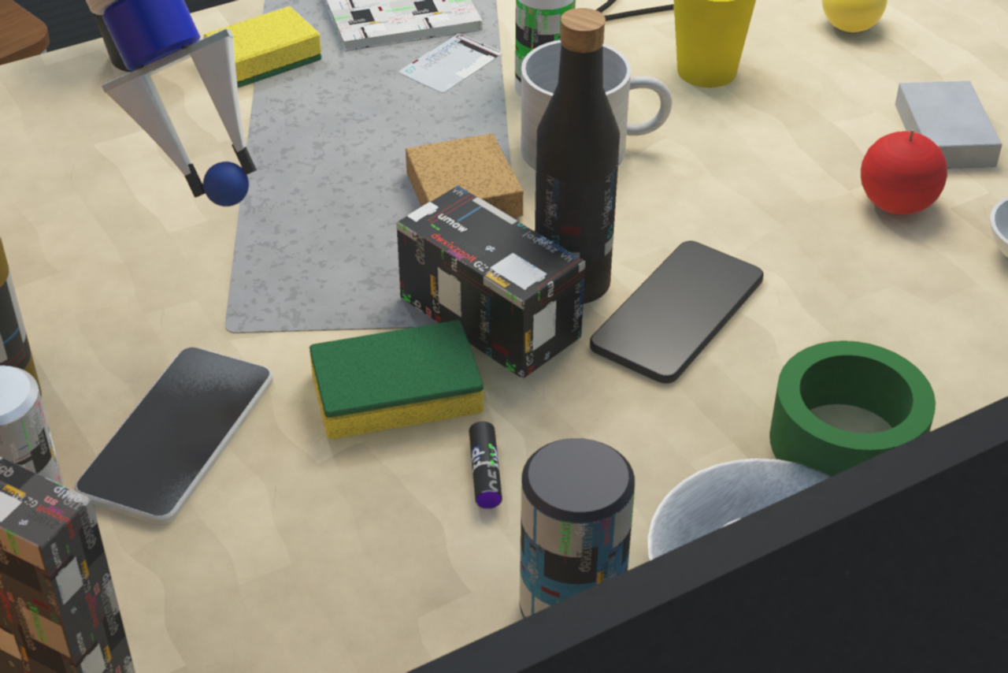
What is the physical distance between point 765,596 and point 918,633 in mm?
135

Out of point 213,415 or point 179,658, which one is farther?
point 213,415

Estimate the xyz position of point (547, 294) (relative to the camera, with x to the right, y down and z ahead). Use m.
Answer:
(0.031, -0.030, 1.125)

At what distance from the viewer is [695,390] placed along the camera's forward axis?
115.1cm

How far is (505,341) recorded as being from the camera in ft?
3.77

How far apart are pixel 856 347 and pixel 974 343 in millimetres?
128

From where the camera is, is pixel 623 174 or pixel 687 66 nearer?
pixel 623 174

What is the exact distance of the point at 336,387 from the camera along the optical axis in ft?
3.65

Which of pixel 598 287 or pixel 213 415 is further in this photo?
pixel 598 287

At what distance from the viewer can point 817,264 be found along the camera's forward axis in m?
1.26

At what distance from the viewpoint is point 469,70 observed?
1.46 meters

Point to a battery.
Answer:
(485, 465)

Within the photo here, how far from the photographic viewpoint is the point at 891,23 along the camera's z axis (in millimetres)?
1524

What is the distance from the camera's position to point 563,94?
1115mm

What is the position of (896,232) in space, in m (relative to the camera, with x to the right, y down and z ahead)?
(0.316, -0.083, 1.287)

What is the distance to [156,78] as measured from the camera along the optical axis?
4.756 feet

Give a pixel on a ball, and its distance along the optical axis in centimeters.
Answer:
[225, 184], 111.5 centimeters

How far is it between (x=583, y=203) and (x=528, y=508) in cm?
30.8

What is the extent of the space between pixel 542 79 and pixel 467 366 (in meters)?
0.34
